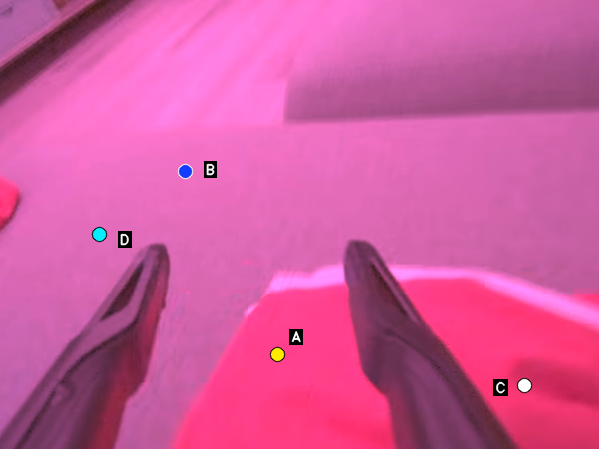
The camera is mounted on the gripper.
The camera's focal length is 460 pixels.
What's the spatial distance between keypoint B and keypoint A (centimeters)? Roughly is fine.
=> 25 centimetres
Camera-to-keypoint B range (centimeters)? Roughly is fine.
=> 39 centimetres
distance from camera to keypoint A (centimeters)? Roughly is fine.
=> 19 centimetres
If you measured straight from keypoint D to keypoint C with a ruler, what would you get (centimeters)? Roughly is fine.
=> 32 centimetres
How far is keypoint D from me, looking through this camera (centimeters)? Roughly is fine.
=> 36 centimetres
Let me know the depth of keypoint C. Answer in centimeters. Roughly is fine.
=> 15 centimetres
